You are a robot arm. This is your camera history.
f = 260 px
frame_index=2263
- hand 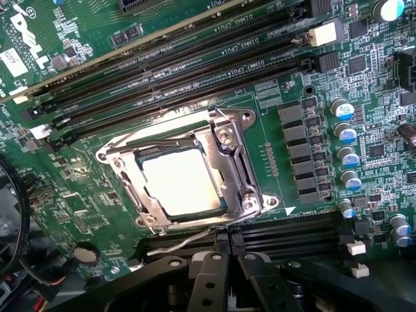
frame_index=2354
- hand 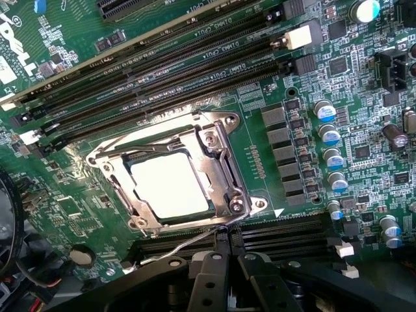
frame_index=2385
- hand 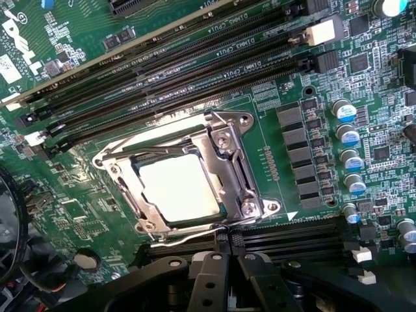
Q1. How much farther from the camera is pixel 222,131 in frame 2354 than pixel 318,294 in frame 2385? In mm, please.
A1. 46mm

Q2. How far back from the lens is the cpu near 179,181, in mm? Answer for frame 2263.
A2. 152mm

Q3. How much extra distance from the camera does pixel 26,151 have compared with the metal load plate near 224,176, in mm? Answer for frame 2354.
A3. 28mm

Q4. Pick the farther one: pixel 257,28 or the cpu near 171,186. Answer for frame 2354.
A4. the cpu near 171,186

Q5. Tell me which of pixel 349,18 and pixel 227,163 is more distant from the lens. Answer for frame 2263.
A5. pixel 227,163

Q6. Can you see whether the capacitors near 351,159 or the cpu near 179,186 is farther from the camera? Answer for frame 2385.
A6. the cpu

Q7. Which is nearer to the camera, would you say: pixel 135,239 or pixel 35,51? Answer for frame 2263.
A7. pixel 35,51

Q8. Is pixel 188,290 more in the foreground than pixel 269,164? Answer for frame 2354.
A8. yep

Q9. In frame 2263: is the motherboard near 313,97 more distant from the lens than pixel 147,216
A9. nope

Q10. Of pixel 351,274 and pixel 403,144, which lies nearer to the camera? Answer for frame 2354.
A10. pixel 403,144

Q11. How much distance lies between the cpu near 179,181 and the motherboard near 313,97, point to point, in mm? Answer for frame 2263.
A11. 85mm

